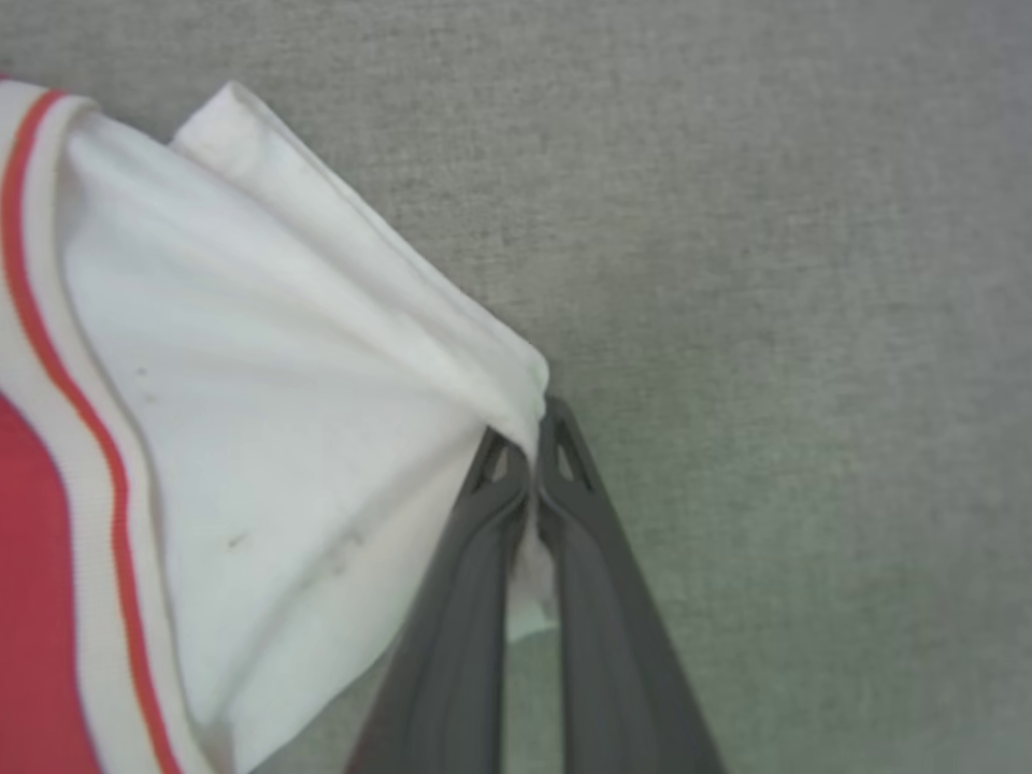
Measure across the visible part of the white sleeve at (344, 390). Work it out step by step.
Real size ≈ 8.1 cm
Edge pixels: (146, 448), (523, 339)
Size in pixels = √((523 - 146)² + (448 - 339)²) = 392 px
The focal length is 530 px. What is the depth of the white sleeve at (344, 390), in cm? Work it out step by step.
Distance = focal length · real size / size in pixels = 530 · 8.1 / 392 = 11.0 cm
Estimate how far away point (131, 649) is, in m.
0.103
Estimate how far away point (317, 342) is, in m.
0.107
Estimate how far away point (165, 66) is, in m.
0.108
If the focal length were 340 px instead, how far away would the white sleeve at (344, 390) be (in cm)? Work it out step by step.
Distance = focal length · real size / size in pixels = 340 · 8.1 / 392 = 7.0 cm
